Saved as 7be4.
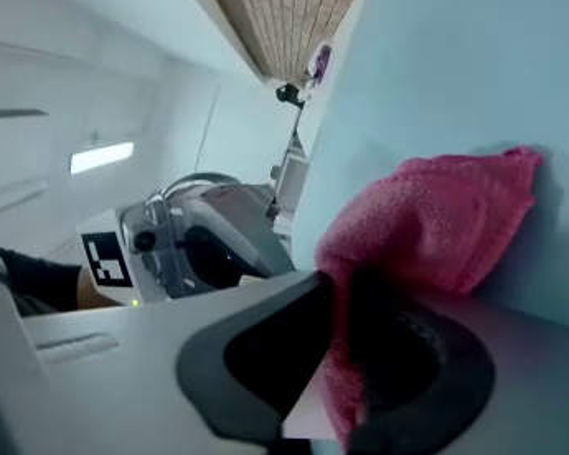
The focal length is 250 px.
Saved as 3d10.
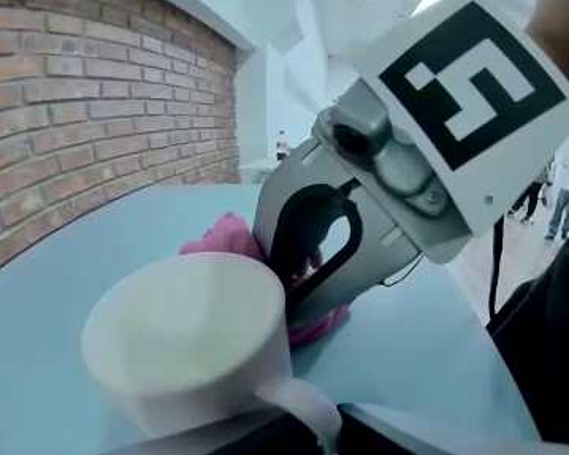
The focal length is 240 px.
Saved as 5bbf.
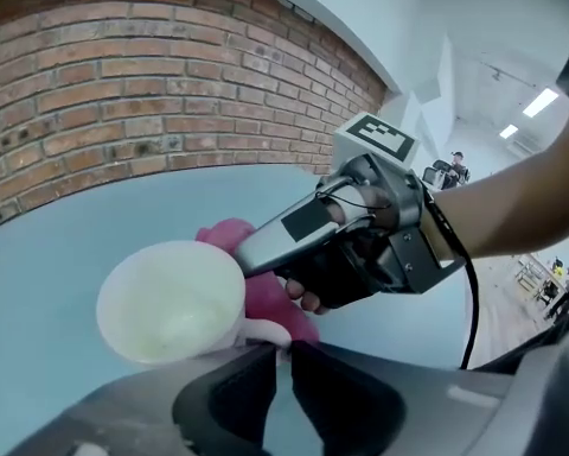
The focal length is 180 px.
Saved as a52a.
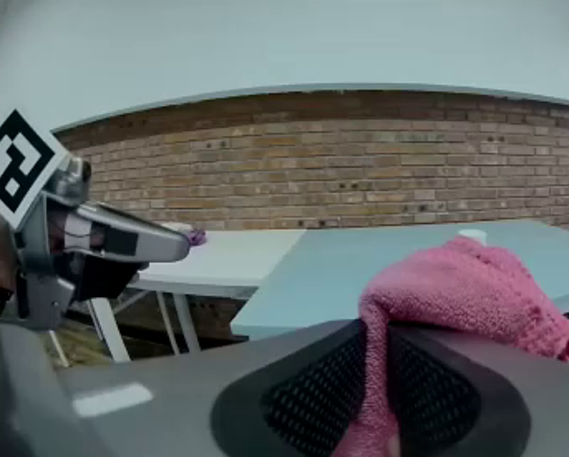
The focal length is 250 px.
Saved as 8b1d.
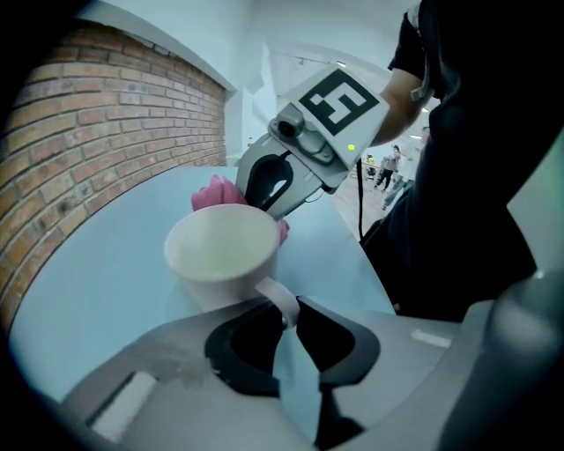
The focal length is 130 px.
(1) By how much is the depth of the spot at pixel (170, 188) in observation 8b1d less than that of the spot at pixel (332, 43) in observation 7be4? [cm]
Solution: 52.2 centimetres
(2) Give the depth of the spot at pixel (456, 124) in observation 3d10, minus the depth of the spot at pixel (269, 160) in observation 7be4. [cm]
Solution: -371.3 centimetres
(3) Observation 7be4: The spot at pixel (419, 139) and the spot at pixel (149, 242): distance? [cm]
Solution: about 21.6 centimetres
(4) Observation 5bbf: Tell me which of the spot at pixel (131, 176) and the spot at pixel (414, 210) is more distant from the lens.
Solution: the spot at pixel (131, 176)
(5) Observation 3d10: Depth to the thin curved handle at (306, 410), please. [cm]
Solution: about 7.1 centimetres
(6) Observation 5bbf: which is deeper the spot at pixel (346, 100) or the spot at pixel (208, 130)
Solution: the spot at pixel (346, 100)
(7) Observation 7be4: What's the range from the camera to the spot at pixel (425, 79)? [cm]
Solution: about 14.3 centimetres
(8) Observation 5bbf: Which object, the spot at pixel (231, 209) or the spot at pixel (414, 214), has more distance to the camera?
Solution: the spot at pixel (231, 209)
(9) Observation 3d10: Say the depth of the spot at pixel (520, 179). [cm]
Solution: about 5.9 centimetres
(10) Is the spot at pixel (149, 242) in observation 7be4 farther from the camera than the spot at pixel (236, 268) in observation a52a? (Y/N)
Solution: N
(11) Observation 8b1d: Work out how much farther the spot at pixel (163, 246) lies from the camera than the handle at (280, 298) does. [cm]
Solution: about 9.5 centimetres
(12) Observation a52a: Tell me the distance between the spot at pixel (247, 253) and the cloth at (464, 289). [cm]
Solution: about 89.9 centimetres
